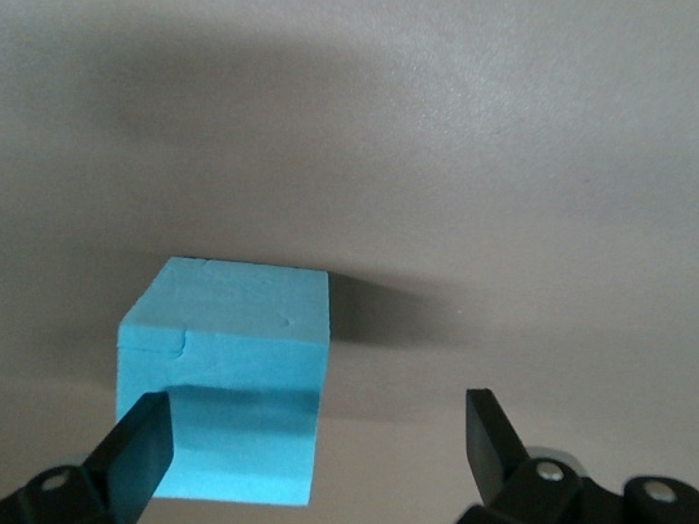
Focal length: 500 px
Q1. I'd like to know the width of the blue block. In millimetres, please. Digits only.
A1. 60

